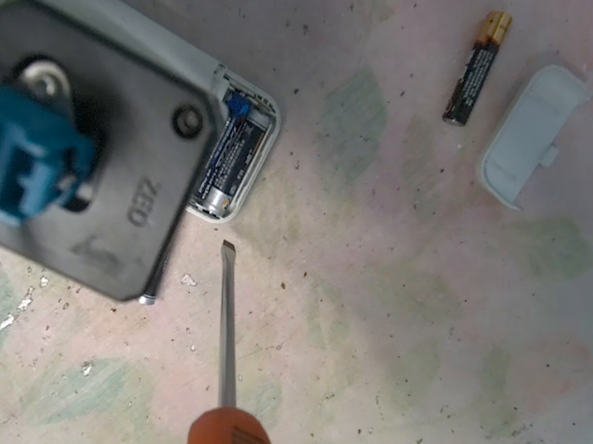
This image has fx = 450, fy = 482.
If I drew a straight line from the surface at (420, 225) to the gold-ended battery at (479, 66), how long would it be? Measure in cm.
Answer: Approximately 6.7 cm
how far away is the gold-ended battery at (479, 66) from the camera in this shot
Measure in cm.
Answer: Approximately 21.7 cm
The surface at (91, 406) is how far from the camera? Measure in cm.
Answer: Approximately 20.0 cm
